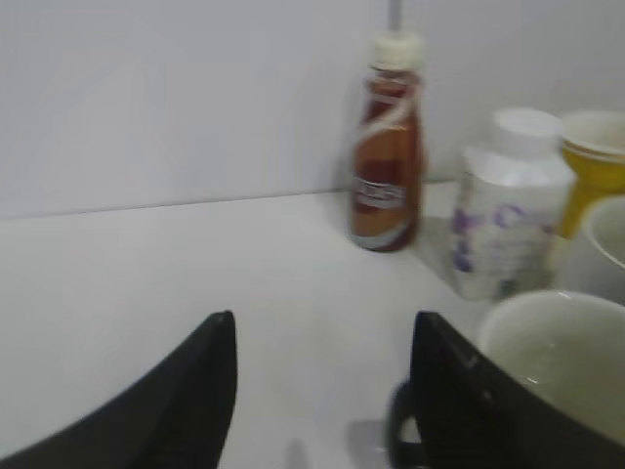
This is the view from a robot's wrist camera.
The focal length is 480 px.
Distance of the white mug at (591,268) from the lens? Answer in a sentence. The white mug at (591,268) is at a depth of 241 millimeters.
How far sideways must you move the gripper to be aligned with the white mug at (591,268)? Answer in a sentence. The side offset from the fingertips to the white mug at (591,268) works out to 135 millimeters to the right.
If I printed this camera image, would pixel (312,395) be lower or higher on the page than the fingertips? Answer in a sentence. Pixel (312,395) is lower in the camera image.
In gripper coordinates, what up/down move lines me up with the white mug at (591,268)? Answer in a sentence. The TCP, moving up or down in the tool frame to center on the white mug at (591,268), needs to go 37 millimeters down.
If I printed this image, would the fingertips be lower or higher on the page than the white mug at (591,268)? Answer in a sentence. The fingertips are lower in the image.
